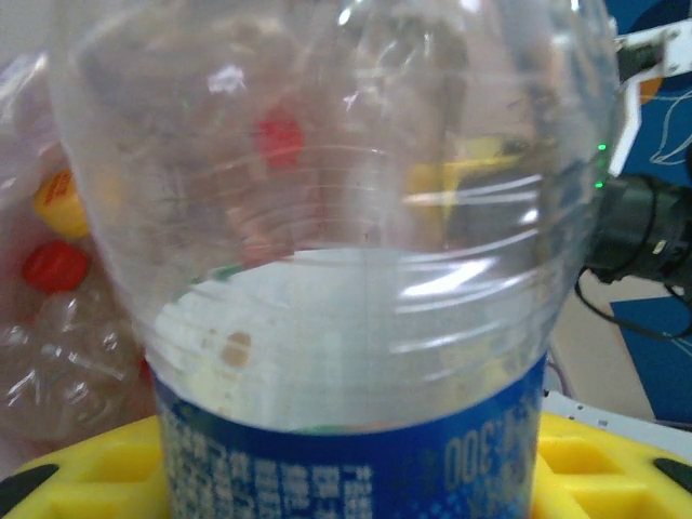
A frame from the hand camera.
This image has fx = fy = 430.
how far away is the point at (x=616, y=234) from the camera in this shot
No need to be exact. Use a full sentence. As far as I can tell, the point at (x=616, y=234) is 9 inches from the camera.
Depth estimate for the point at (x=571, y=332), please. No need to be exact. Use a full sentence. The point at (x=571, y=332) sits 30 inches from the camera.
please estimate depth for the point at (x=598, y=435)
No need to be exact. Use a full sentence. Looking through the camera, the point at (x=598, y=435) is about 3 inches away.
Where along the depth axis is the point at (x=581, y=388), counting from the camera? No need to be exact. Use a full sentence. The camera depth at the point at (x=581, y=388) is 31 inches.
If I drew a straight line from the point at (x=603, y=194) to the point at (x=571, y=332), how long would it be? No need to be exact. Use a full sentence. A straight line from the point at (x=603, y=194) to the point at (x=571, y=332) would be 25 inches long.
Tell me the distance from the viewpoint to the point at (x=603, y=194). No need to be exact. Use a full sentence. The depth of the point at (x=603, y=194) is 9 inches.
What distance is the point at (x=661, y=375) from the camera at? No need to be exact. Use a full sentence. Looking through the camera, the point at (x=661, y=375) is about 27 inches away.
